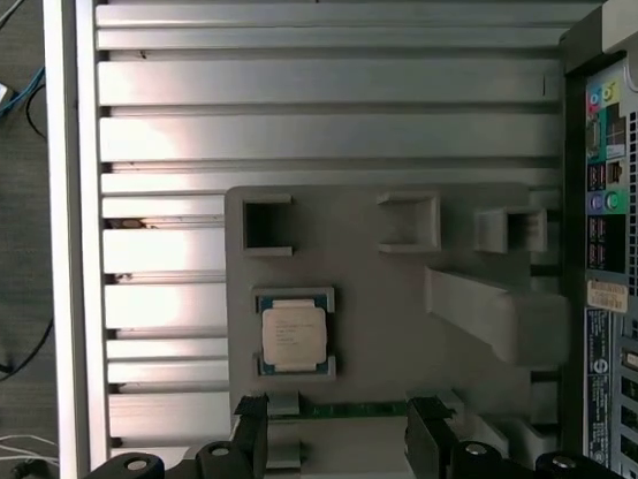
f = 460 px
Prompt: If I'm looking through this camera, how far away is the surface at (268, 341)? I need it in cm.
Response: Roughly 30.7 cm.

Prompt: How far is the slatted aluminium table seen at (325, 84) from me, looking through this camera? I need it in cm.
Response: The depth is 32.4 cm.

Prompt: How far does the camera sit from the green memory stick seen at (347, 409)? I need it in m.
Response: About 0.321 m from the camera.

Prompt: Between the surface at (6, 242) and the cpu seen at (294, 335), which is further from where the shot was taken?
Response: The surface at (6, 242), by depth.

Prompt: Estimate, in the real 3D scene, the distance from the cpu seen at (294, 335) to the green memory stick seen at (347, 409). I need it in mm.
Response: ~67 mm

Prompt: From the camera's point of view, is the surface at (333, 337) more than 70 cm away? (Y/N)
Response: N.

